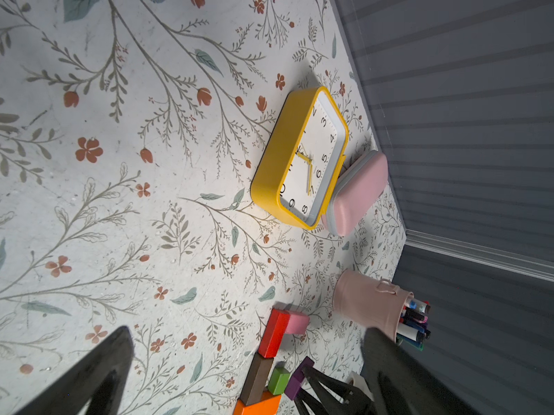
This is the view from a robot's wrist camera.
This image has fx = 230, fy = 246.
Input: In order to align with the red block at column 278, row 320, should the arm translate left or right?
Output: Right.
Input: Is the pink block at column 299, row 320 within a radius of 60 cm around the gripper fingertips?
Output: Yep.
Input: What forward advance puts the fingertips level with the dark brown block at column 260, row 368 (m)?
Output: 0.127 m.
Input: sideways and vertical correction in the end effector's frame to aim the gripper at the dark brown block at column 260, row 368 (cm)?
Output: Right by 1.5 cm and down by 23.6 cm.
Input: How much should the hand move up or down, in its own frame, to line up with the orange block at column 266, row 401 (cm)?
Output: Down by 29.9 cm.
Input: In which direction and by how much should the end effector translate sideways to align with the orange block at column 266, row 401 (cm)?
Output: Right by 2.5 cm.
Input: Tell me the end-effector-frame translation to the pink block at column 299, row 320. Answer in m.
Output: Right by 0.078 m, down by 0.221 m and forward by 0.185 m.
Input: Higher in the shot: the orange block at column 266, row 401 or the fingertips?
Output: The fingertips.
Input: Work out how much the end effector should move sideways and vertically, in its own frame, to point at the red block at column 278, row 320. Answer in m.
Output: Right by 0.041 m and down by 0.191 m.
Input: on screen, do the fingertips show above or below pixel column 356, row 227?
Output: Below.
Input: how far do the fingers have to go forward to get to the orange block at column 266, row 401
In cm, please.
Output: 11.9 cm.
